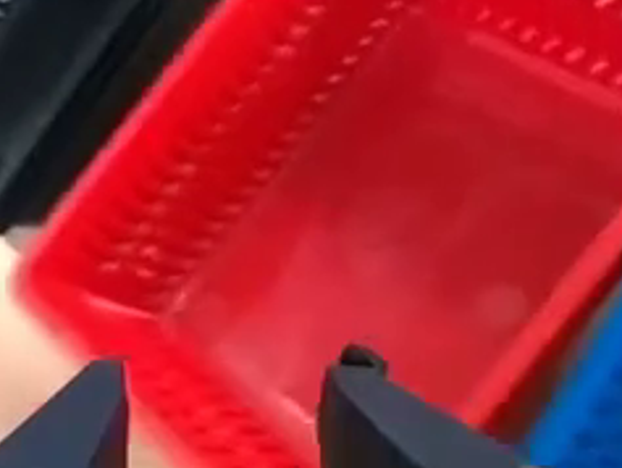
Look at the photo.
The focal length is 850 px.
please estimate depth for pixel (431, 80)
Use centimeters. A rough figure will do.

27 cm

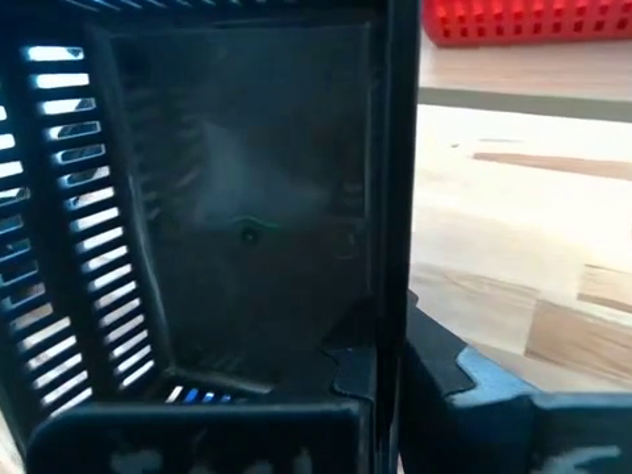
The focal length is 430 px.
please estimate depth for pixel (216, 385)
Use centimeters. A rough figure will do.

19 cm

